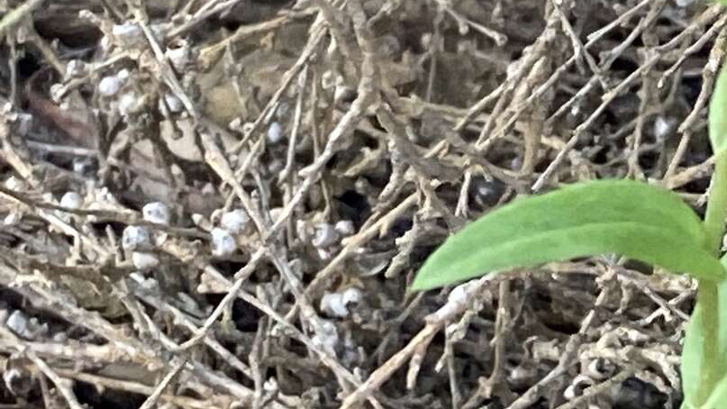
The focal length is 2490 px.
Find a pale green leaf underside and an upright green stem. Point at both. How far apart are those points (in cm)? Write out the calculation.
Pale green leaf underside: pixel (577, 233), depth ≈ 25.7 cm
Upright green stem: pixel (713, 292), depth ≈ 27.4 cm
Difference in the image plane ≈ 1.6 cm
Depth difference = 27.4 - 25.7 = 1.7 cm
Distance = √(difference in the image plane² + depth difference²) = √(1.6² + 1.7²) = 2.3 cm
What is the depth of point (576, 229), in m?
0.258
